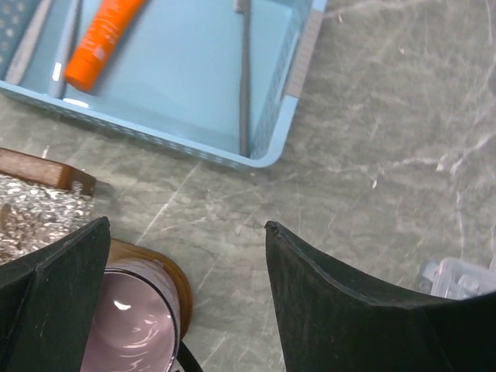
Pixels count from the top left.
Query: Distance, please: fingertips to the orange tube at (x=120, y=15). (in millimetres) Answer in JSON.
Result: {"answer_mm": 278}
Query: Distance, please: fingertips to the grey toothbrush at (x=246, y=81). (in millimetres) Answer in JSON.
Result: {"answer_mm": 246}
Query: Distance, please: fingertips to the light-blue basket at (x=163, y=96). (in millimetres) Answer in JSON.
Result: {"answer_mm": 233}
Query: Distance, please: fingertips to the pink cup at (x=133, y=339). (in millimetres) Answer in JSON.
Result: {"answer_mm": 190}
